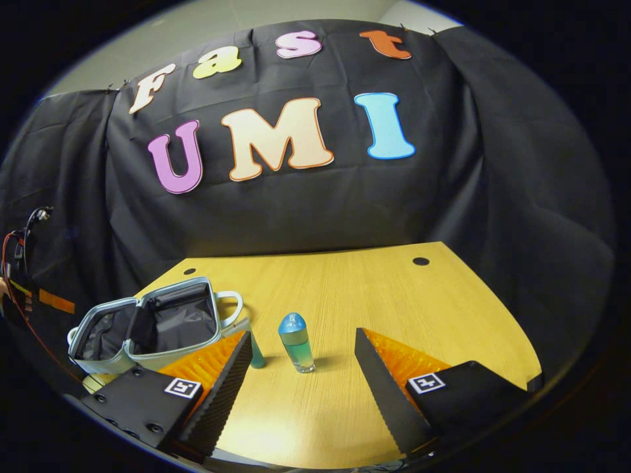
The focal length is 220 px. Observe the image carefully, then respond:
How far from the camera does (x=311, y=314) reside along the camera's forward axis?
46.3 centimetres

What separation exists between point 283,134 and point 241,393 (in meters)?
0.821

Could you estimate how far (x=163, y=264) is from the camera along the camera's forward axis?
2.881ft

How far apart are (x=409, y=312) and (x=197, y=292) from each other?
1.798 ft

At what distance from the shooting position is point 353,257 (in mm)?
722

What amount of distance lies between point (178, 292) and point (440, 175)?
984mm

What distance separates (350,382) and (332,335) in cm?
13.2

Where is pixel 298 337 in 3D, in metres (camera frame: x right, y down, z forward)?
(-0.021, 0.154, 0.257)

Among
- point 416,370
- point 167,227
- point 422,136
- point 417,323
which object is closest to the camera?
point 416,370

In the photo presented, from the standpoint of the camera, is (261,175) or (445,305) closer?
(445,305)

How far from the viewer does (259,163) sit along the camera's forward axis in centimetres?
69.1

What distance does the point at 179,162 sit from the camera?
69.2 cm

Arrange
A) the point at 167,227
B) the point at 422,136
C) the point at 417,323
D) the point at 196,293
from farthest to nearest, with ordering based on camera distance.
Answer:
the point at 167,227 > the point at 422,136 > the point at 196,293 > the point at 417,323

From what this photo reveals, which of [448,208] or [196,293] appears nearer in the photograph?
[196,293]

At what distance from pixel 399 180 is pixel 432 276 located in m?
0.383

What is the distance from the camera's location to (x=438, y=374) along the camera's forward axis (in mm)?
67

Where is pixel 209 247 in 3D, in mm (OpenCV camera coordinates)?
(-461, 54, 842)

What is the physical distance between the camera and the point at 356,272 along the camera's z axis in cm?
62.5

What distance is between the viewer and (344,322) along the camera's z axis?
1.383 feet

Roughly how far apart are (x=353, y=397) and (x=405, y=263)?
0.495 m

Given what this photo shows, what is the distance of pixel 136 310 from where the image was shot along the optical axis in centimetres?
34.8

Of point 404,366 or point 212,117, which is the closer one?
point 404,366

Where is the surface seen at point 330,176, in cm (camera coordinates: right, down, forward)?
(5.2, -23.2, 69.7)
